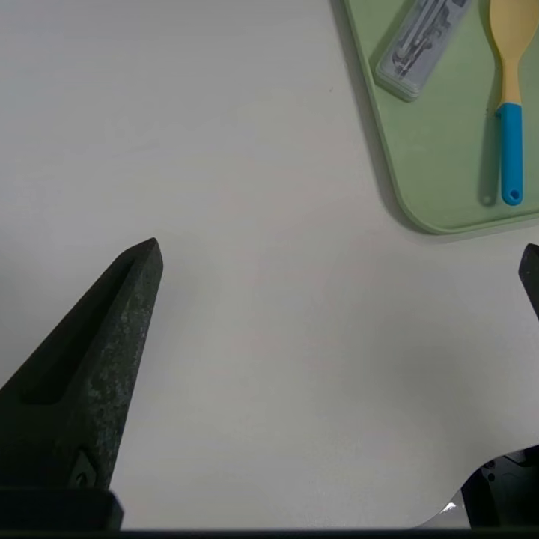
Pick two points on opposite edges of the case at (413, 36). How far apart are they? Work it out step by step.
Physical size: about 3.6 cm
Endpoints: (397, 27), (443, 53)
Apparent size = sqrt((443 - 397)^2 + (53 - 27)^2) = 53 px
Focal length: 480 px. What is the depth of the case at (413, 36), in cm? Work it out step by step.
Depth = focal length * physical size / apparent size = 480 * 3.6 / 53 = 32.6 cm
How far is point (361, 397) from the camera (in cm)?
29.3
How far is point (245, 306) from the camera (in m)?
0.292
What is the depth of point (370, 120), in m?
0.329
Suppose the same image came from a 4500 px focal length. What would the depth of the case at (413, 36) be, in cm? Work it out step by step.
Depth = focal length * physical size / apparent size = 4500 * 3.6 / 53 = 305.7 cm
